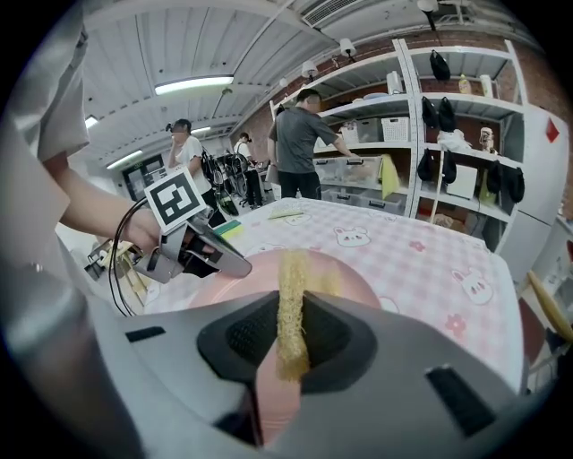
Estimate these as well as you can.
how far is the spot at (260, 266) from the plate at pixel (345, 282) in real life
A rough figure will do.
14 cm.
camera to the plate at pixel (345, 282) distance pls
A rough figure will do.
17 cm.
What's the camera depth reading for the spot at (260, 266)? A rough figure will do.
23 cm.
